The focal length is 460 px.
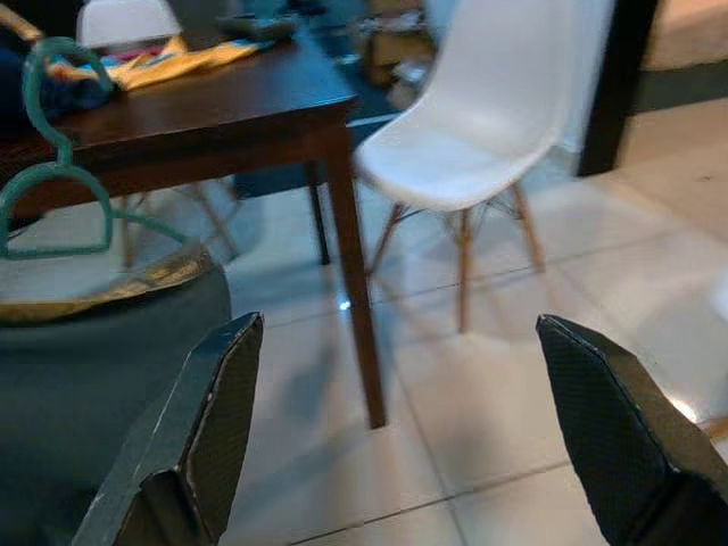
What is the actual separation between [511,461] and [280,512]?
17.67 inches

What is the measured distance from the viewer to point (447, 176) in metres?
0.982

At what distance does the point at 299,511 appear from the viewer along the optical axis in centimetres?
85.0

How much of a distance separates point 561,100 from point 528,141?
99 mm

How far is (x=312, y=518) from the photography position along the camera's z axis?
2.753ft

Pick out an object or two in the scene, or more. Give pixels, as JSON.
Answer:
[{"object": "hook", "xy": [33, 93]}]

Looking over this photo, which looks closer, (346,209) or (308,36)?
(346,209)

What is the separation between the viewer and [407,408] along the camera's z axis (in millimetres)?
997

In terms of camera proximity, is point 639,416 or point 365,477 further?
point 365,477

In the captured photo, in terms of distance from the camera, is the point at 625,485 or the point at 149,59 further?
the point at 149,59

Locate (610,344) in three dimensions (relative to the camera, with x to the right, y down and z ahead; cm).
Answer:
(4.9, 1.5, 9.0)

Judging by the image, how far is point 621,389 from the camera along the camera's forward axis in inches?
3.10

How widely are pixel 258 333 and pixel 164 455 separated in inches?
1.60

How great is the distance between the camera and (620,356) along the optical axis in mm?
86

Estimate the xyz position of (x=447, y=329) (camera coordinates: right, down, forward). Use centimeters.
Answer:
(21.6, 15.9, 116.1)

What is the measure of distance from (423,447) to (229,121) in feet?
2.370

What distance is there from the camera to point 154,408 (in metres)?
0.076

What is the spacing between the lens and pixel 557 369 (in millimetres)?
103
